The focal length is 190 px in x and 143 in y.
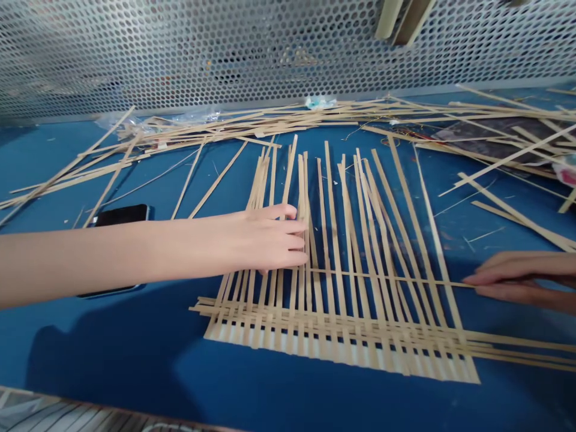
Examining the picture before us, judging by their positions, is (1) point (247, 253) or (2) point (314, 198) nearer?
(1) point (247, 253)

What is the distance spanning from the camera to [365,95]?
1.323ft

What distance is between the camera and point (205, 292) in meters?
0.190

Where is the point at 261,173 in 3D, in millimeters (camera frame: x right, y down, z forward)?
(-40, -81, 272)

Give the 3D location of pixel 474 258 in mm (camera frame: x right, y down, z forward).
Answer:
(185, 57, 222)

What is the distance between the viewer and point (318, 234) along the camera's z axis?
0.756 ft

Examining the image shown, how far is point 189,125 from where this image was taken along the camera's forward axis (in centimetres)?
36.0

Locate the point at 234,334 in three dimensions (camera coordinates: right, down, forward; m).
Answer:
(-0.049, 0.144, 0.167)

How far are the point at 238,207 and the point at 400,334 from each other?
234mm

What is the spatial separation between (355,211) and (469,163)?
192 mm

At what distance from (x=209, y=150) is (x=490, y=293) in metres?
0.416

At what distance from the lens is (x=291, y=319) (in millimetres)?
176

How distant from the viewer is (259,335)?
0.168m

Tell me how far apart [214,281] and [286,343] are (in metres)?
0.100

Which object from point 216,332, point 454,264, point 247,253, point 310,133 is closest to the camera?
point 247,253

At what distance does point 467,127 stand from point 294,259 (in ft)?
1.248

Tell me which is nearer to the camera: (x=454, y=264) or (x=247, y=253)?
(x=247, y=253)

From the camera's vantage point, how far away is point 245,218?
154 mm

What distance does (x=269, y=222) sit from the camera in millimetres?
159

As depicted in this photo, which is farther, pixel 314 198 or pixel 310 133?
pixel 310 133

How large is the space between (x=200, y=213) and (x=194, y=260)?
0.477 feet

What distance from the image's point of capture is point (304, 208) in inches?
9.08

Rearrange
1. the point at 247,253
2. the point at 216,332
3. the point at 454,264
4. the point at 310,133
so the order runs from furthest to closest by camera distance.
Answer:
1. the point at 310,133
2. the point at 454,264
3. the point at 216,332
4. the point at 247,253
